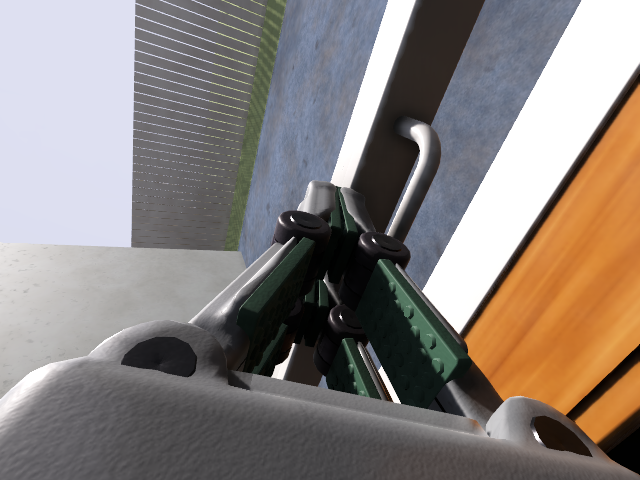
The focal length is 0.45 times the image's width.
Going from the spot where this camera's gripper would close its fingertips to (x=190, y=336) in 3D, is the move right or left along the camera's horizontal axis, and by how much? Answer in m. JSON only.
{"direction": "left", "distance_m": 0.018}

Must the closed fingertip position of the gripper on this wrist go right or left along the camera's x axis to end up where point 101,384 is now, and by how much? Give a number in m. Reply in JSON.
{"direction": "left", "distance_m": 0.023}

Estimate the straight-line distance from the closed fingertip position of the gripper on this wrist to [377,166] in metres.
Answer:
0.050

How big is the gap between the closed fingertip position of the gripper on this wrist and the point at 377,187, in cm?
4.6

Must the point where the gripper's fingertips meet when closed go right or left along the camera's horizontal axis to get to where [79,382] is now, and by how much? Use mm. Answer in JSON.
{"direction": "left", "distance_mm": 24}

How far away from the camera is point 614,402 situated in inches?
7.03

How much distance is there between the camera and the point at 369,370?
0.086 metres

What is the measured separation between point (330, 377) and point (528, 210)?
20.1cm

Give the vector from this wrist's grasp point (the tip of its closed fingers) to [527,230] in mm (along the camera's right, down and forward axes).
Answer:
(149, -12, 90)

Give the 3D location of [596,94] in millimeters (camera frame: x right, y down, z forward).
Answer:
(171, -90, 188)

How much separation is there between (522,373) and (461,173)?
105.4cm

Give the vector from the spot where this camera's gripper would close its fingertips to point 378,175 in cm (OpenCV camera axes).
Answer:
(2.8, -3.6, 1.7)

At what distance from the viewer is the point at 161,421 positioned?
29 millimetres

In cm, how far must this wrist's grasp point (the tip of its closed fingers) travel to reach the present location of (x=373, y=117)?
6.2

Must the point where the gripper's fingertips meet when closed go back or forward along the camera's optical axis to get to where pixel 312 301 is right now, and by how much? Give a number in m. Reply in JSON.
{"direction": "back", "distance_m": 0.023}

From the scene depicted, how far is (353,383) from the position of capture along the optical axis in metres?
0.085

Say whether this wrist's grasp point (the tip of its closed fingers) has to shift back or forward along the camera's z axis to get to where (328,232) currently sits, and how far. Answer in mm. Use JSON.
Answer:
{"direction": "back", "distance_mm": 45}

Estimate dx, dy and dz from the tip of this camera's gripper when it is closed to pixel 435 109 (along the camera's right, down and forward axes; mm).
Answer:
(53, -65, 10)

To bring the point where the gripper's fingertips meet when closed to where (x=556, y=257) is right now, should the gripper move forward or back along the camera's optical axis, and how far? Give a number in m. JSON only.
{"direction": "forward", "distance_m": 0.076}
